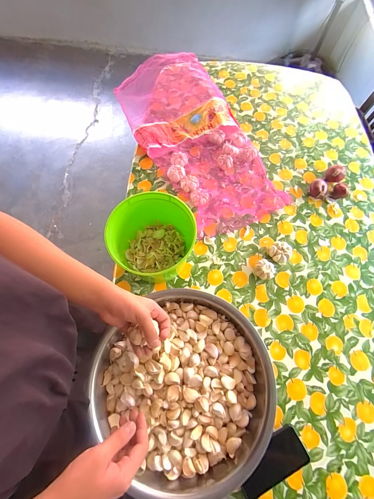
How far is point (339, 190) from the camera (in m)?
0.762
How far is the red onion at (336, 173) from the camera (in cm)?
80.5
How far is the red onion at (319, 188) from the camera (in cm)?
78.4
